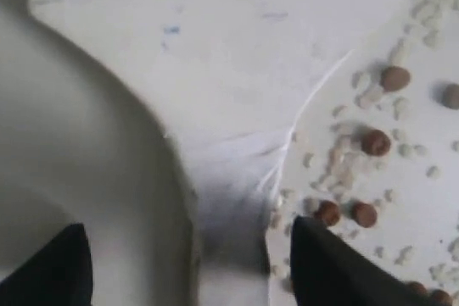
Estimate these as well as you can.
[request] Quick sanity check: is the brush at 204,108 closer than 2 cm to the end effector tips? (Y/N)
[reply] N
